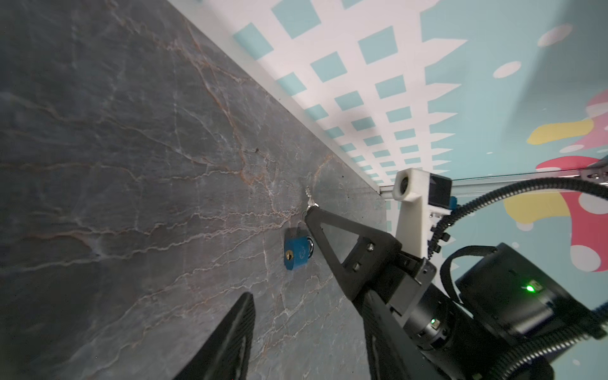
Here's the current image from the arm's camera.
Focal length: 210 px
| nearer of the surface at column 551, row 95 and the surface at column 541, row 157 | surface at column 551, row 95 |
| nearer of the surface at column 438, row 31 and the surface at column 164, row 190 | surface at column 164, row 190 |
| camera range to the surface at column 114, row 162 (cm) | 9.3 |
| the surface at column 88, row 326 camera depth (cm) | 8.2 |
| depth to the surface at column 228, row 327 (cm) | 7.3 |
